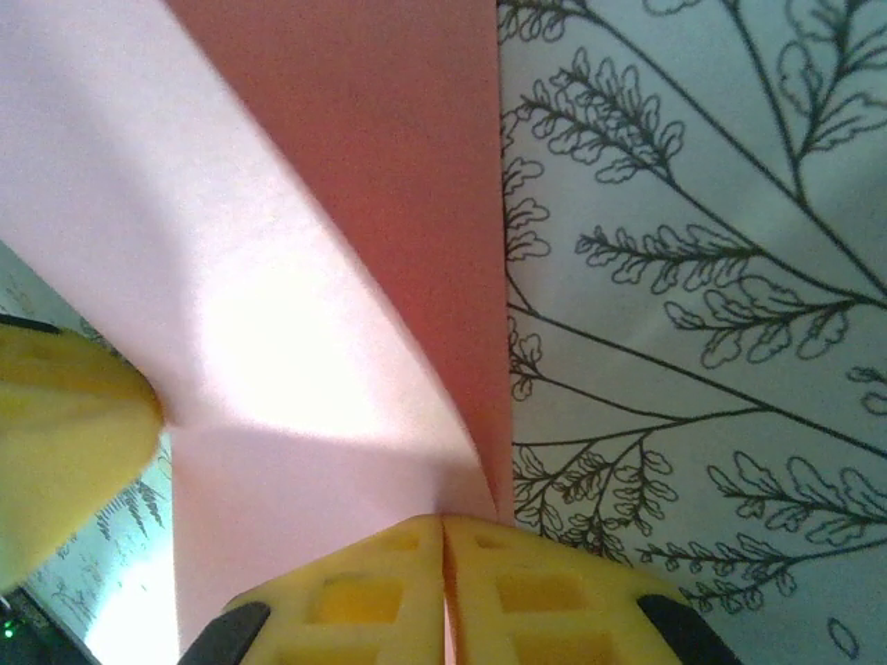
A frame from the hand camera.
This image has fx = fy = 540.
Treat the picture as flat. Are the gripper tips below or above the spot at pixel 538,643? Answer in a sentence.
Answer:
In the picture, the gripper tips are above the spot at pixel 538,643.
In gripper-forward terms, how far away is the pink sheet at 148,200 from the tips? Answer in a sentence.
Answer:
Projected onto the approach axis, the distance from the fingertips to the pink sheet at 148,200 comes to 2.8 centimetres.
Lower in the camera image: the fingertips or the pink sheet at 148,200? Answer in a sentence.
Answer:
The fingertips are lower in the camera image.
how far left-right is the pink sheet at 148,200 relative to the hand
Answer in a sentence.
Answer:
Seen from the wrist camera, the pink sheet at 148,200 is offset from the fingertips by 5.5 centimetres to the left.
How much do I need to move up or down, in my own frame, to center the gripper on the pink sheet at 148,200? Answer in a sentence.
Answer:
From the hand camera's perspective, the pink sheet at 148,200 is offset from the gripper centerline by 5.2 centimetres up.
